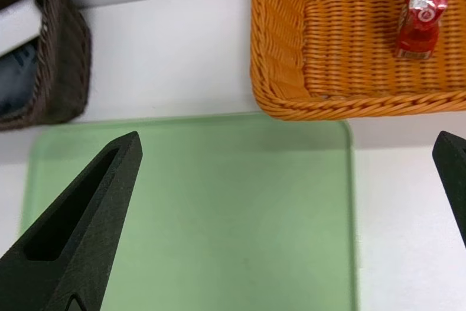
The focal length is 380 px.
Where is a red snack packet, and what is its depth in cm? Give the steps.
Position in the image: (421, 5)
Edges: (407, 3), (445, 10)
Size in pixels = √((445 − 407)² + (10 − 3)²) = 39 px
Real size ≈ 2.9 cm
Distance from the camera = focal length × real size / size in pixels = 380 × 2.9 / 39 = 28.3 cm
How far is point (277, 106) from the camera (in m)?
0.33
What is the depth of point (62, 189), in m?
0.46
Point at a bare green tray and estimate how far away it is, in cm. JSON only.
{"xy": [227, 229], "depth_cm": 39.8}
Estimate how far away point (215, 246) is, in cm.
39.7
